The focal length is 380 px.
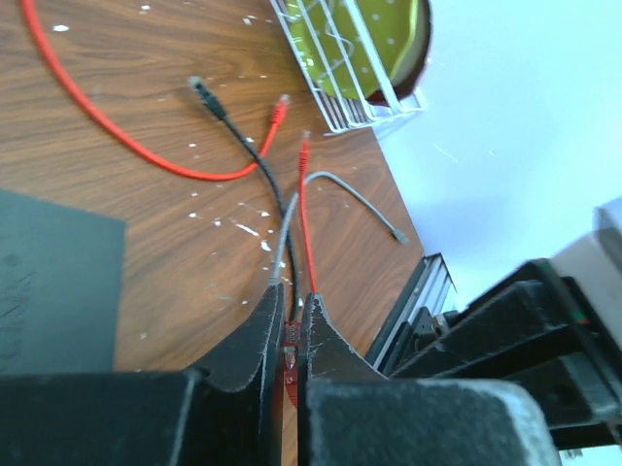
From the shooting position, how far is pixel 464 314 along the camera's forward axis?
8.34 inches

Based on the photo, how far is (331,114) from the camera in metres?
0.54

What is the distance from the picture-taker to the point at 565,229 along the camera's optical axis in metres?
0.68

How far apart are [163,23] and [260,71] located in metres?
0.13

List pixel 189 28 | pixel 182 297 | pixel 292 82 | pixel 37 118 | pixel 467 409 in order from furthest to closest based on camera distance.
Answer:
pixel 292 82
pixel 189 28
pixel 182 297
pixel 37 118
pixel 467 409

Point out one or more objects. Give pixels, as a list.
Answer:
- wire rack (355, 109)

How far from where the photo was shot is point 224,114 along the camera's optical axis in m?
0.35

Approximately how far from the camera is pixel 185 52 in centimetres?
36.3

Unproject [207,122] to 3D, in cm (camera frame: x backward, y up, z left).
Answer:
(-36.0, 10.8, 10.5)

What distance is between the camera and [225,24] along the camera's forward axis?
43.2 centimetres

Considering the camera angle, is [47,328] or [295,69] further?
[295,69]

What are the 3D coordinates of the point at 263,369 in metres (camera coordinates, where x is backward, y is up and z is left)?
(-0.078, -0.027, 0.011)

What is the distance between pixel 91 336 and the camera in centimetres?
20.3

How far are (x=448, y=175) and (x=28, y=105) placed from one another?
67.1 cm

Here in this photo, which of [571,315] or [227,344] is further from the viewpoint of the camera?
[571,315]

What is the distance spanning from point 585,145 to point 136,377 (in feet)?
2.51

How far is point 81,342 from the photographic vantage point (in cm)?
19.8

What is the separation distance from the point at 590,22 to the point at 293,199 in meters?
0.54
